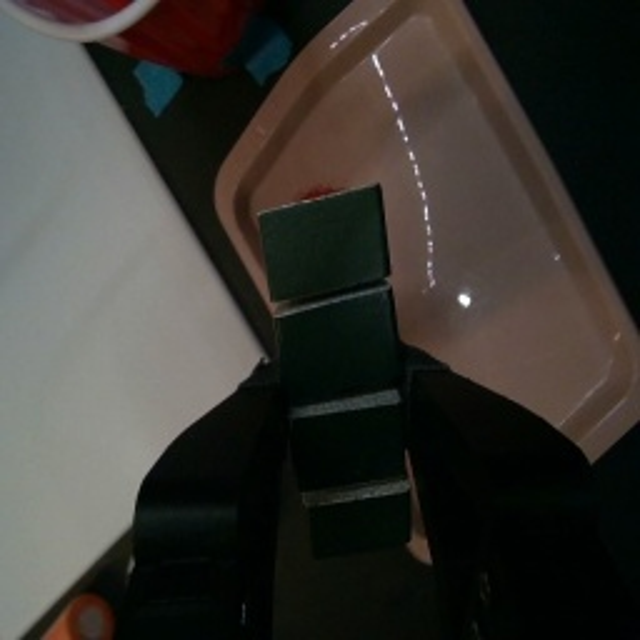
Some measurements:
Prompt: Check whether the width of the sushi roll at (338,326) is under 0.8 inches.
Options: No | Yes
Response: No

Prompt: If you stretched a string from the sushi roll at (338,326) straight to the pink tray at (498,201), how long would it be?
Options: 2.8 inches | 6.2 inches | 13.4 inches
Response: 6.2 inches

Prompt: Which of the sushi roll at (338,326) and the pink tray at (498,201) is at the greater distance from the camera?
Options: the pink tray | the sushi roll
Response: the pink tray

